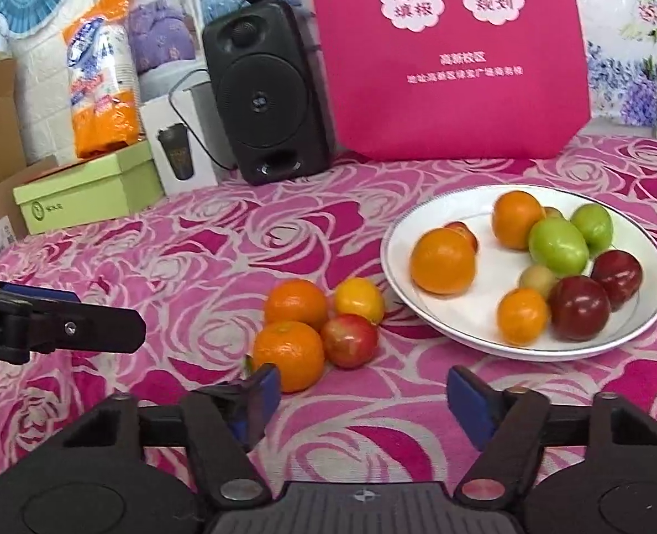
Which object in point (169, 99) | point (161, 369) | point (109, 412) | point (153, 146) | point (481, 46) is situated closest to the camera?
point (109, 412)

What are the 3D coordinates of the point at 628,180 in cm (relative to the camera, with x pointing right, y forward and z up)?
(30.5, 33.4, 9.0)

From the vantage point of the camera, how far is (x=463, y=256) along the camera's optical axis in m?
0.245

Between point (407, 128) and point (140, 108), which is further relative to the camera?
point (140, 108)

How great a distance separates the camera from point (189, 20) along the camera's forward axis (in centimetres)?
52.2

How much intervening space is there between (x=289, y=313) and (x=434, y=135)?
293 mm

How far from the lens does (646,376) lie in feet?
0.539

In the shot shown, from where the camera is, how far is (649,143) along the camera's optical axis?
0.409 m

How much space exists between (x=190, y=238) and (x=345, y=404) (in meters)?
0.289

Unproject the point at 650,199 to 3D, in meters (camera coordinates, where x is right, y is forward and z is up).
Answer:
(0.306, 0.303, 0.066)

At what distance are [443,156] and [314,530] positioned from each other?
0.449 metres

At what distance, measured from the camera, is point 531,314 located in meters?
0.200

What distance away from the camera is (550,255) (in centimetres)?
24.0

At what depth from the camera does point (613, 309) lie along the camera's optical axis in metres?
0.212

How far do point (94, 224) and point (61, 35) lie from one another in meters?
0.394

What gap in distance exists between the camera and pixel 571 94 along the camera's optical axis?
1.180ft

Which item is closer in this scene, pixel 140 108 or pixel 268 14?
pixel 268 14

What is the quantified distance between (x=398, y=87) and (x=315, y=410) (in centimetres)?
35.5

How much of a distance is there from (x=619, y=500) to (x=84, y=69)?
0.726 metres

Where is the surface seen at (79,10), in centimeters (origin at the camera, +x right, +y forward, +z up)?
(-45.4, 52.4, 44.9)

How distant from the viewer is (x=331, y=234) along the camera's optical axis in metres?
0.368

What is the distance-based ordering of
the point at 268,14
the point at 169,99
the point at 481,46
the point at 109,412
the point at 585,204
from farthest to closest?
the point at 169,99 → the point at 268,14 → the point at 481,46 → the point at 585,204 → the point at 109,412

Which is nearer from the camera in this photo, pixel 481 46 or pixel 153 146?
pixel 481 46
